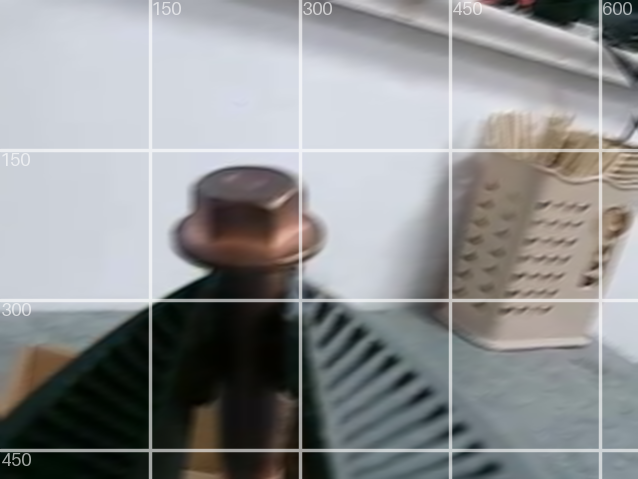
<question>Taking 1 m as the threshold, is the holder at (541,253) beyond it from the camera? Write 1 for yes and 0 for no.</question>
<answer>0</answer>
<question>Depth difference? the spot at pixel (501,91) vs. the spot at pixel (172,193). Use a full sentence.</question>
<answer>Relative to the spot at pixel (172,193), the spot at pixel (501,91) is further back by 0.148 m.</answer>
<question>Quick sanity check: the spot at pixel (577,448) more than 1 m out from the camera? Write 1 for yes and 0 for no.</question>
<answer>0</answer>
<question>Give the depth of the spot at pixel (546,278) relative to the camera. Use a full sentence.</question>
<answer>The depth of the spot at pixel (546,278) is 0.714 m.</answer>
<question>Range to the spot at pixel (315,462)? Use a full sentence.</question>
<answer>The distance between the lens and the spot at pixel (315,462) is 0.093 m.</answer>
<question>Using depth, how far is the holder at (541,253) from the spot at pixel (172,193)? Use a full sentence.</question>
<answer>The 3D distance between the holder at (541,253) and the spot at pixel (172,193) comes to 0.330 m.</answer>
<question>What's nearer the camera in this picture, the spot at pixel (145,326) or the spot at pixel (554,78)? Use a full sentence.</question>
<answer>Of the spot at pixel (145,326) and the spot at pixel (554,78), nearest the camera position is the spot at pixel (145,326).</answer>
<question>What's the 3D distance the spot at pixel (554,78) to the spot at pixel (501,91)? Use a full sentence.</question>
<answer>Between the spot at pixel (554,78) and the spot at pixel (501,91), the distance is 0.069 m.</answer>
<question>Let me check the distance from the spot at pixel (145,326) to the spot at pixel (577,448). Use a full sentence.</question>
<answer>The spot at pixel (145,326) and the spot at pixel (577,448) sit about 0.527 m from each other.</answer>
